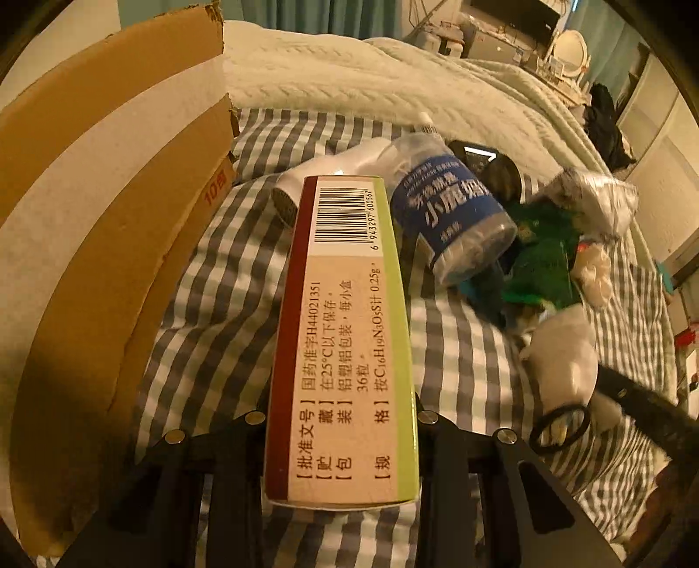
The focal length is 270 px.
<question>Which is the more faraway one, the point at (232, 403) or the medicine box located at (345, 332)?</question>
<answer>My answer is the point at (232, 403).</answer>
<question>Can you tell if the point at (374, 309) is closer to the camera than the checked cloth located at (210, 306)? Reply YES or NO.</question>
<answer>YES</answer>
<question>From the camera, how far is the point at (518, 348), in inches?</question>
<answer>Its depth is about 6 in.</answer>
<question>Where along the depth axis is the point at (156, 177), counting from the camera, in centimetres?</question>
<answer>Close to 9 cm.</answer>
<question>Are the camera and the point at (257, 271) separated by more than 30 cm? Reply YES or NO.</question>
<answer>NO</answer>
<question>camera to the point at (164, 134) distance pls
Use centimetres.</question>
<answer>Its depth is about 8 cm.</answer>
